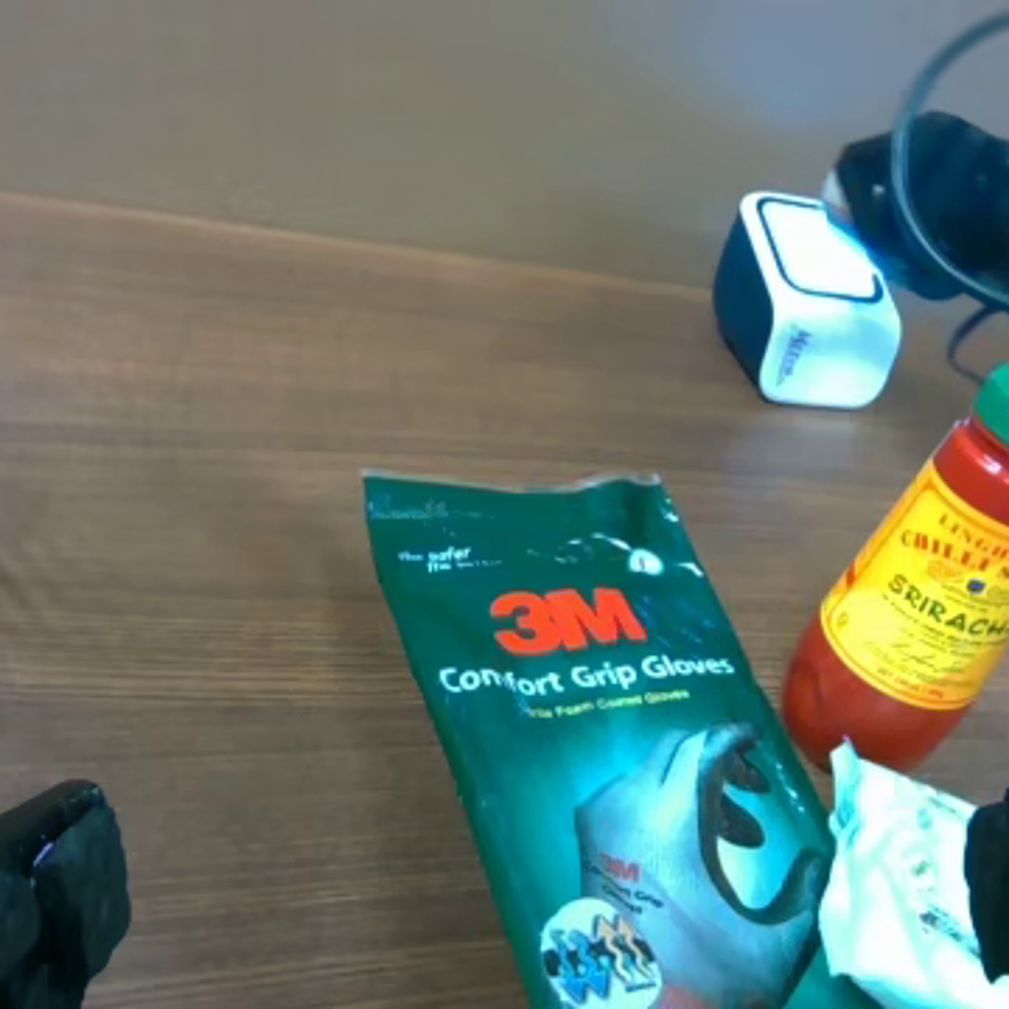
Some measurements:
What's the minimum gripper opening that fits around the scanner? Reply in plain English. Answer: 11.3 cm wide.
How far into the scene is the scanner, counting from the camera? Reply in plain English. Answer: About 52.3 cm.
